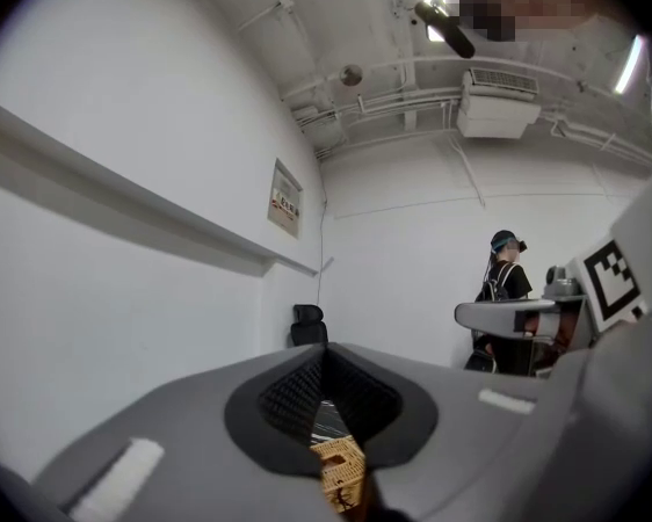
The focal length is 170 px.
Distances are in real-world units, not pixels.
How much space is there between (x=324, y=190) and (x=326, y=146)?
592 mm

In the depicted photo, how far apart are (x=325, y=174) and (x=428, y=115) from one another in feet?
5.25

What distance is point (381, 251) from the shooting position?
1661 mm

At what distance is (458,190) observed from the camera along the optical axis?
1507mm

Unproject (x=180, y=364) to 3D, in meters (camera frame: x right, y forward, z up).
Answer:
(-0.631, 0.553, -0.462)

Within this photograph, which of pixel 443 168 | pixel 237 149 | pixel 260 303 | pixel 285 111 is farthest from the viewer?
pixel 443 168

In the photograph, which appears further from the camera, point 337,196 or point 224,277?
point 337,196

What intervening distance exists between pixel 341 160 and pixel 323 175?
320 mm

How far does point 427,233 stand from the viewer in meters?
1.54

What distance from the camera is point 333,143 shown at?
191.4 cm

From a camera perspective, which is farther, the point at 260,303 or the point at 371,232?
the point at 371,232

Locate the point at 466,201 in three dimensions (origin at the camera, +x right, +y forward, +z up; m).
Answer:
(1.440, 1.459, 0.600)

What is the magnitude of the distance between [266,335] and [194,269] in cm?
62.2

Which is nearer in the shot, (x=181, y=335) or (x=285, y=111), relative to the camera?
(x=181, y=335)

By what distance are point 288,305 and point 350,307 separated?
0.65 m

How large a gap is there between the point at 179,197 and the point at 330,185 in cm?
179.6

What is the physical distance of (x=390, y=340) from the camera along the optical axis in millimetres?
1440

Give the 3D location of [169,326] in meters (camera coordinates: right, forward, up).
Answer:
(-0.648, 0.548, -0.280)

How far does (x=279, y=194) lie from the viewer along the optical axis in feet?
4.11

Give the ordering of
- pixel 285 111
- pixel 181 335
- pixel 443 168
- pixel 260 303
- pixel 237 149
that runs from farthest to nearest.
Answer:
pixel 443 168 > pixel 285 111 > pixel 260 303 > pixel 237 149 > pixel 181 335

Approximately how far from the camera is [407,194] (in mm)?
1691

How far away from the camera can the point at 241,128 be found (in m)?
0.81

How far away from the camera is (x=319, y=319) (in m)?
1.46
